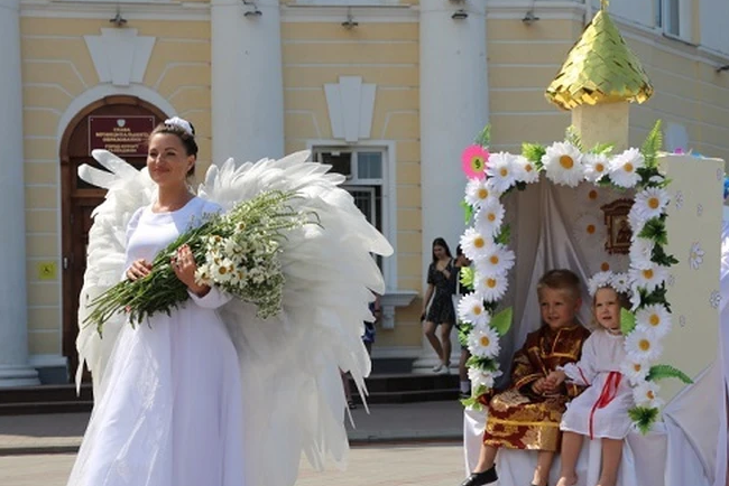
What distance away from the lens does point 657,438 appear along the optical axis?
27.7 ft

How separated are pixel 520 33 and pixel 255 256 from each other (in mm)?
16503

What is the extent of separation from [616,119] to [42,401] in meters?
13.6

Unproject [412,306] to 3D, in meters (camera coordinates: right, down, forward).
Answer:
(0.62, 0.83, 23.72)

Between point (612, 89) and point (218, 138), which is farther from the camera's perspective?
point (218, 138)

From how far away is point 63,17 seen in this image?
23085mm

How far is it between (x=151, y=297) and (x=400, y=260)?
51.0 ft

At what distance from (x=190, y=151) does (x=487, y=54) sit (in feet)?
51.9

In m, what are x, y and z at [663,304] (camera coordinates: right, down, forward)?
(1.39, 0.28, 8.43)

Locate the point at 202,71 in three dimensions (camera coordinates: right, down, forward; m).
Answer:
(-2.08, -2.21, 23.49)

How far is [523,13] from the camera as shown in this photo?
79.3 ft

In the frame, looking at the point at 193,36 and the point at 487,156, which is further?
the point at 193,36

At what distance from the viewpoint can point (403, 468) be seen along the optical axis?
14356mm

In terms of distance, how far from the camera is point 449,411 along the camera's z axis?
2062 cm

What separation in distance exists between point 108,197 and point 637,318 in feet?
8.87

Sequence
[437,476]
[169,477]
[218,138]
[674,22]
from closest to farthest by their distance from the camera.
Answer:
1. [169,477]
2. [437,476]
3. [218,138]
4. [674,22]

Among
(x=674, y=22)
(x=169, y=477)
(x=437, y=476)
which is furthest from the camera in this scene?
(x=674, y=22)

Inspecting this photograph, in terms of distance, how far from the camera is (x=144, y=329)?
8.39 metres

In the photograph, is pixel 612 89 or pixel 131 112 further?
pixel 131 112

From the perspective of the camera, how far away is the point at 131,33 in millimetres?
23335

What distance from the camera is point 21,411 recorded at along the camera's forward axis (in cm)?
2131

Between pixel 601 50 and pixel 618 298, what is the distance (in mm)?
1468

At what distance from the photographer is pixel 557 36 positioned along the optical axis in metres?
24.3
